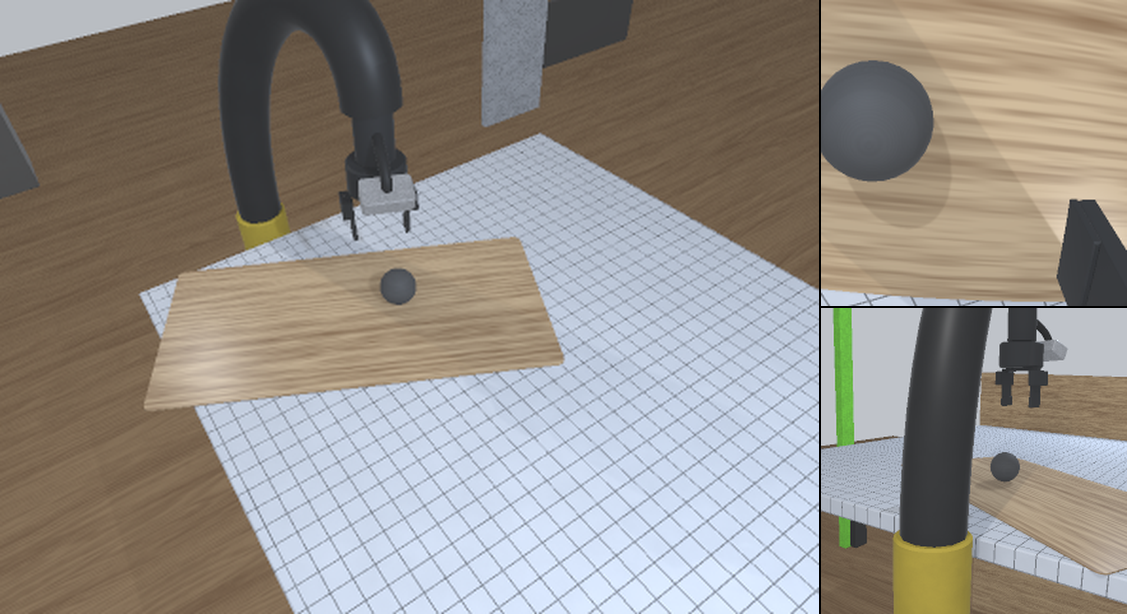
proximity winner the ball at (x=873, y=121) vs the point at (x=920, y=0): ball at (x=873, y=121)
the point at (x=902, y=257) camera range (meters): 0.283
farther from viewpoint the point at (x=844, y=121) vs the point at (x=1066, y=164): point at (x=1066, y=164)
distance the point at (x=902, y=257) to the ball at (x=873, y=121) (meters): 0.123
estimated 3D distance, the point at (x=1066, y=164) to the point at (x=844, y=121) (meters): 0.137
